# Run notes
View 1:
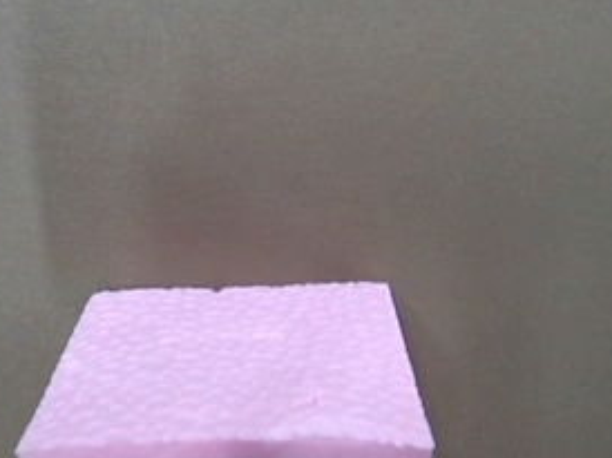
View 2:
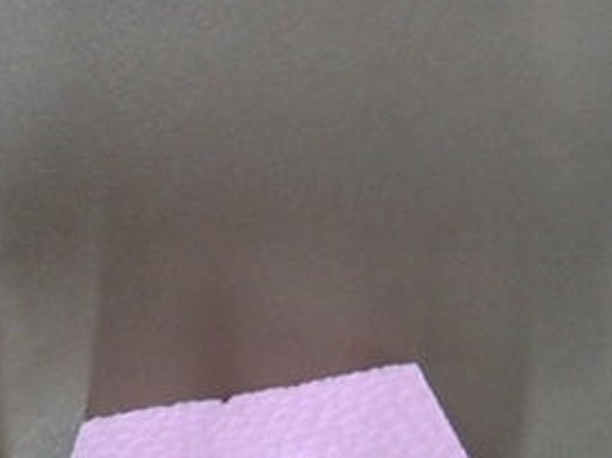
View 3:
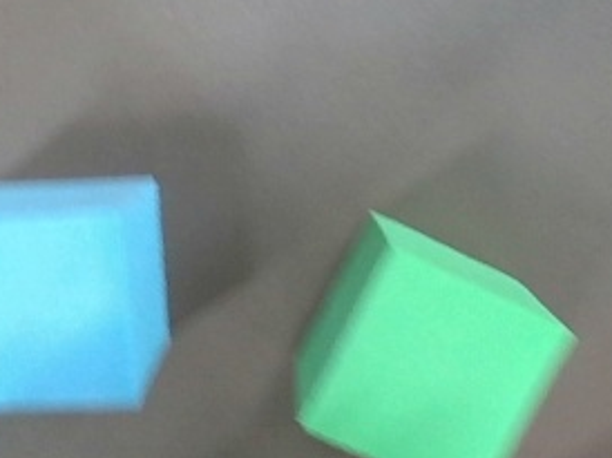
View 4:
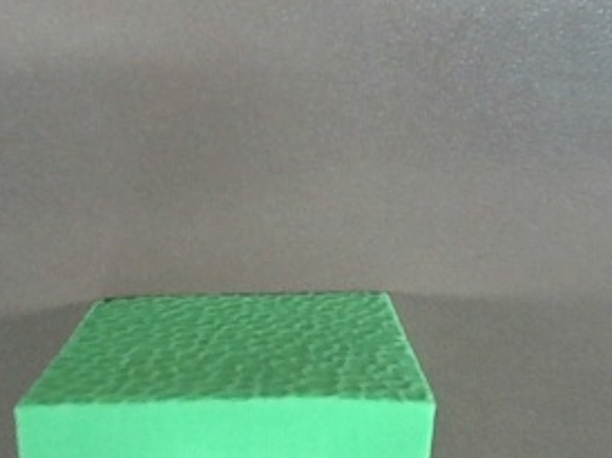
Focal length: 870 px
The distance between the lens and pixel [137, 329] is 15.9 cm.
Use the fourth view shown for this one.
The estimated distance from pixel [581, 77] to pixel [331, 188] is 5.6 cm.
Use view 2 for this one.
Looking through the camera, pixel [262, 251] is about 15.2 cm away.
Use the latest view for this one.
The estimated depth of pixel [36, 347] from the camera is 18.2 cm.
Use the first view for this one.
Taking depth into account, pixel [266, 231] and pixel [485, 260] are 4.5 cm apart.
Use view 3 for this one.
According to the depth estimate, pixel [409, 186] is 30.5 cm from the camera.
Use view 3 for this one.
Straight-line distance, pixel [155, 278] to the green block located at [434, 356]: 9.8 cm.
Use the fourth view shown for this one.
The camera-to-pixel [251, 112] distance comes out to 17.4 cm.
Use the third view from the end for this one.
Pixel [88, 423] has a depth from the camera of 15.3 cm.
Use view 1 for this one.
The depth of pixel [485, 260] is 17.8 cm.
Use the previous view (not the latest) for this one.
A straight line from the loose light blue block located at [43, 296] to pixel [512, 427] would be 14.5 cm long.
